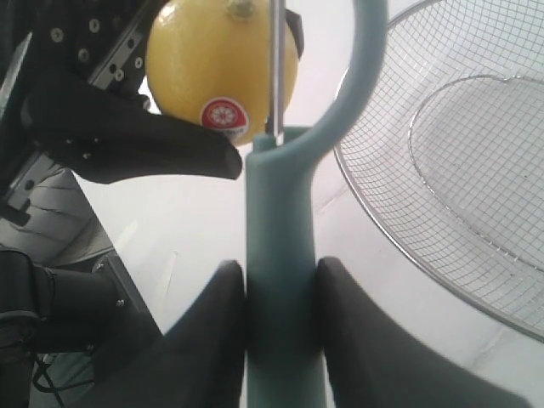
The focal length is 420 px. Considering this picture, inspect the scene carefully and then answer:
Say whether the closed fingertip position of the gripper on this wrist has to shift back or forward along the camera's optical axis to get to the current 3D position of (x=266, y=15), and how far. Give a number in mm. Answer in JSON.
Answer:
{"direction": "forward", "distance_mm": 29}

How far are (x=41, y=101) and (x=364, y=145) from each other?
30.5cm

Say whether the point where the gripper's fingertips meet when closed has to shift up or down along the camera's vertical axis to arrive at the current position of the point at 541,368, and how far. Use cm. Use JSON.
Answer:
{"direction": "down", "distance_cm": 9.2}

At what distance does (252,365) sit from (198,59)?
0.337 ft

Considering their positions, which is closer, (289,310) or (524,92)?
(289,310)

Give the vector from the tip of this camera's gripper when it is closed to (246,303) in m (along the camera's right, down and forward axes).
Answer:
(-0.006, -0.002, -0.013)

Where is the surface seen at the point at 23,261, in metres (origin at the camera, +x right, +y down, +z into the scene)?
(-0.270, 0.082, 0.461)

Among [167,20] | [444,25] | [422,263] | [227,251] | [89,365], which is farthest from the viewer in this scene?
[89,365]

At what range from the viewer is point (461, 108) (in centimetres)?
36.8

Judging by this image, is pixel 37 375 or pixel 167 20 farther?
pixel 37 375

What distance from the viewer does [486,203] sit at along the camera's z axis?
0.333m

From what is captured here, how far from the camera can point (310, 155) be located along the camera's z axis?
0.338ft

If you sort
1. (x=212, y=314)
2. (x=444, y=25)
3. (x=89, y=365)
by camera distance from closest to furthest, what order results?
(x=212, y=314) → (x=444, y=25) → (x=89, y=365)

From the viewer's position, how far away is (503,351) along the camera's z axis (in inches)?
11.84

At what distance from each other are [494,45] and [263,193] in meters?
0.351

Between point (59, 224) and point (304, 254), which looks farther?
point (59, 224)

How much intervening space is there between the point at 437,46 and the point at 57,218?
2.230ft

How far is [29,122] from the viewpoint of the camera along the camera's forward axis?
150 millimetres

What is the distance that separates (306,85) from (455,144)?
0.182m

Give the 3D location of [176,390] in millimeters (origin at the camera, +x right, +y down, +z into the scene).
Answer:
(-15, 32, 66)

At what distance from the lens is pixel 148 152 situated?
162 mm

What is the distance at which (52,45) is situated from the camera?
0.522ft

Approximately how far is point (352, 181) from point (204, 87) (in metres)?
0.213

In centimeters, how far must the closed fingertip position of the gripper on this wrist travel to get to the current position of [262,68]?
8.1

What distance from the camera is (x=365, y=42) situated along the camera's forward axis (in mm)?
98

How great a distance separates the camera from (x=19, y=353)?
459mm

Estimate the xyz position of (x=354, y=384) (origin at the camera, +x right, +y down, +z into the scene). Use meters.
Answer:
(0.012, 0.028, 0.060)
